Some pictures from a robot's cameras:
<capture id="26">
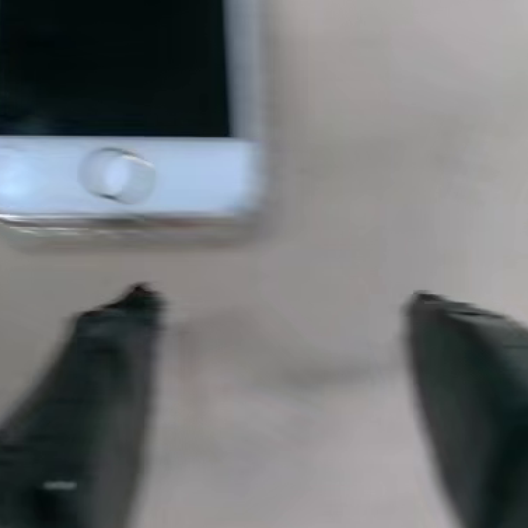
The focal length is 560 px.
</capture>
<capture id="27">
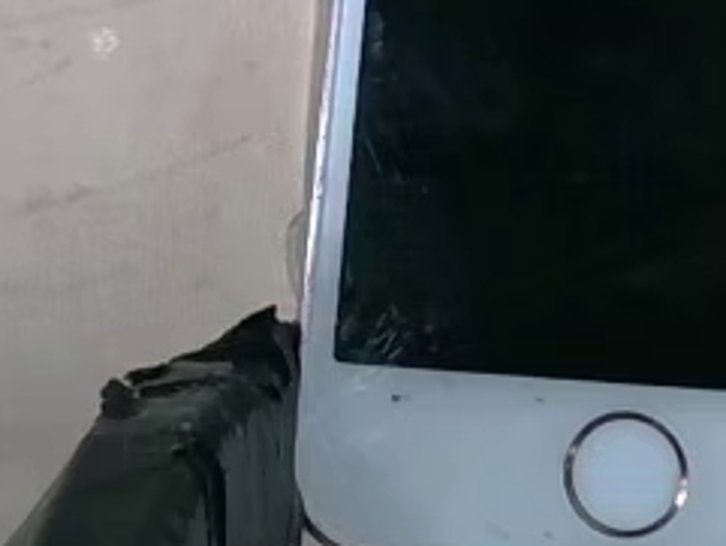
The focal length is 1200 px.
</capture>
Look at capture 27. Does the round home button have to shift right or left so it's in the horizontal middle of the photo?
left
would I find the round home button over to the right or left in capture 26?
left
